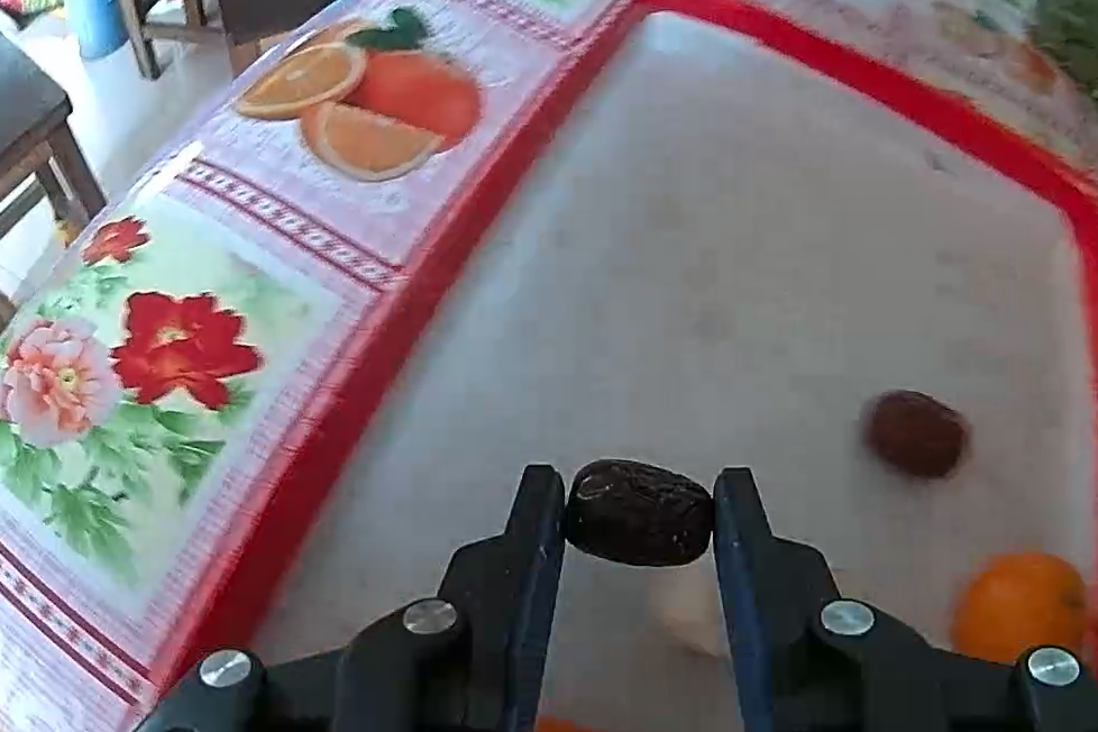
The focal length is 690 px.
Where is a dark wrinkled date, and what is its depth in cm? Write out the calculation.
Location: (630, 512)
Edges: (628, 563), (652, 466)
Apparent size = √((652 - 628)² + (563 - 466)²) = 100 px
Real size ≈ 1.7 cm
Distance = focal length · real size / apparent size = 690 · 1.7 / 100 = 11.7 cm
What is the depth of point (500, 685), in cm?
7.0
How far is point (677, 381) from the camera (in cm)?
17.7
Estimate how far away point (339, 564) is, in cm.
13.2
